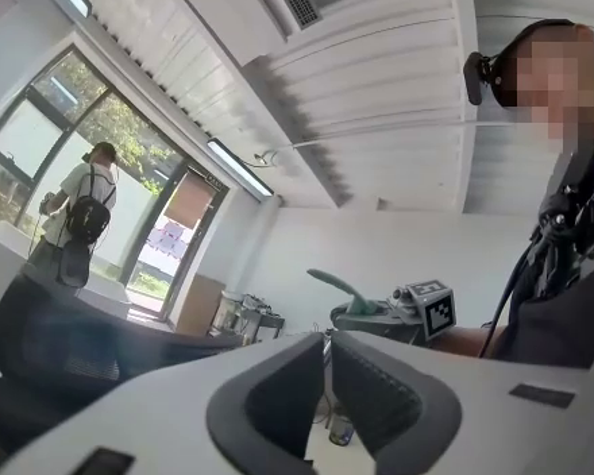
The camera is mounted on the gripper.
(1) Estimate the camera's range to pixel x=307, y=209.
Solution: 4.87 metres.
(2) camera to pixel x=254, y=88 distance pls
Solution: 2.28 metres.
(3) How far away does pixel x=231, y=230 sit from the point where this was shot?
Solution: 4.93 metres.
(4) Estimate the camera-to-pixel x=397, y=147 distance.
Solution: 2.49 metres.
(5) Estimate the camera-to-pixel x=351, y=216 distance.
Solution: 4.13 metres.
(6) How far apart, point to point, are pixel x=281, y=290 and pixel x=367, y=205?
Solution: 2.60 metres.
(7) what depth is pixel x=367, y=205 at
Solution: 4.02 metres.
